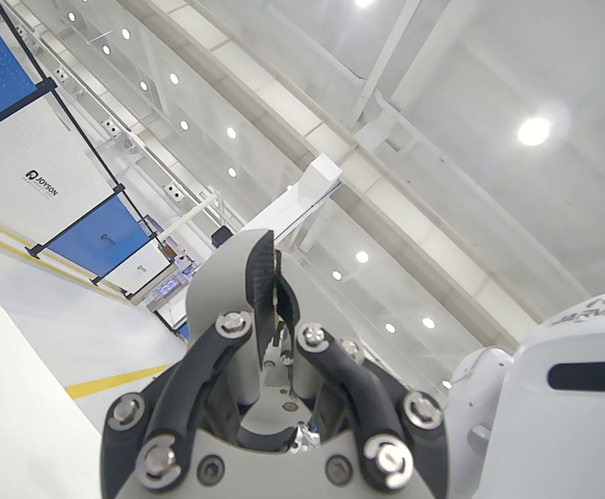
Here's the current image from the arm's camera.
The surface at [393, 489] lies at roughly 63 mm from the camera.
The distance from the camera to the surface at [411, 211] exceeds that to the surface at [420, 450] by 5185 mm.
The direct distance between the surface at [399, 483] and the surface at [420, 450] works out to 15 mm.
The estimated distance from the surface at [252, 112] to the surface at [201, 371] is 6315 mm.
